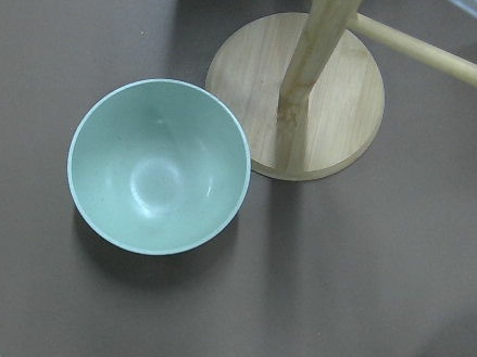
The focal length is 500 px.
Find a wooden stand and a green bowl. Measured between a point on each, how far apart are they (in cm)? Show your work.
Wooden stand: at (299, 81), depth ≈ 38.2 cm
Green bowl: at (159, 153), depth ≈ 41.9 cm
Offset across the image ≈ 11.9 cm
Depth offset = 41.9 − 38.2 = 3.7 cm
Straight-line distance = √(offset across the image² + depth offset²) = √(11.9² + 3.7²) = 12.5 cm
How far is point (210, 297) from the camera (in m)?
0.40
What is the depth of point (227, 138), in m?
0.39
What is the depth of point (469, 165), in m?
0.42
